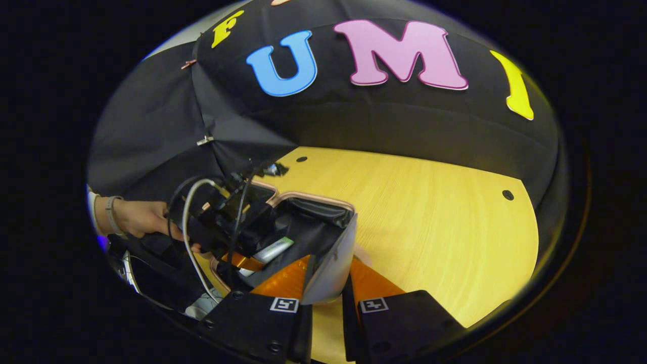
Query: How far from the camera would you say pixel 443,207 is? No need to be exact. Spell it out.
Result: Thirty-six centimetres
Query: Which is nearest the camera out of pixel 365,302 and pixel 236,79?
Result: Pixel 365,302
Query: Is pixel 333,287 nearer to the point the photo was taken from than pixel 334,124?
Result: Yep
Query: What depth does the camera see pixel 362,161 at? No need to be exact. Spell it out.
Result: Sixty-five centimetres
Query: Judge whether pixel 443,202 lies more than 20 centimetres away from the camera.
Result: Yep
